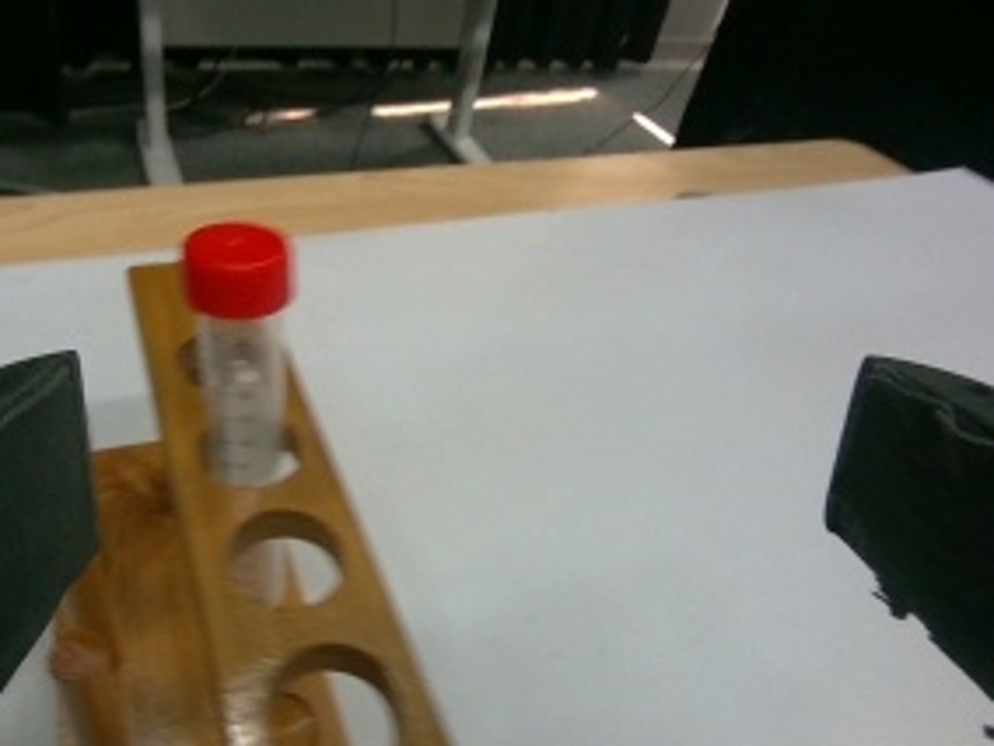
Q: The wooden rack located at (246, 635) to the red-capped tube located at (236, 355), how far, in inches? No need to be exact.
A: 2 in
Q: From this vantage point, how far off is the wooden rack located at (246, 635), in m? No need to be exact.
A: 0.13 m
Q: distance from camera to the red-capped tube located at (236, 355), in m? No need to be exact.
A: 0.15 m
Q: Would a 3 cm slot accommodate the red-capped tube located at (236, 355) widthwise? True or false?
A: true
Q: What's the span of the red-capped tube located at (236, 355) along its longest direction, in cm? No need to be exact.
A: 6 cm
